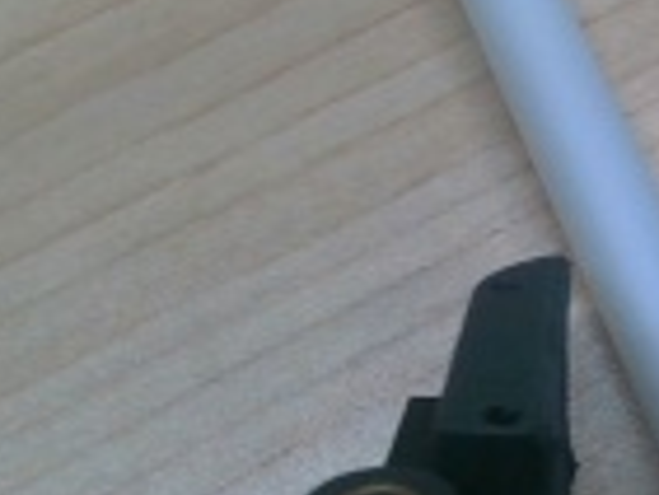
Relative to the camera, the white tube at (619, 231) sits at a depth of 11.1 cm.
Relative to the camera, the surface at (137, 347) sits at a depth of 12.5 cm.
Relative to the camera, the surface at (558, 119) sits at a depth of 11.8 cm.
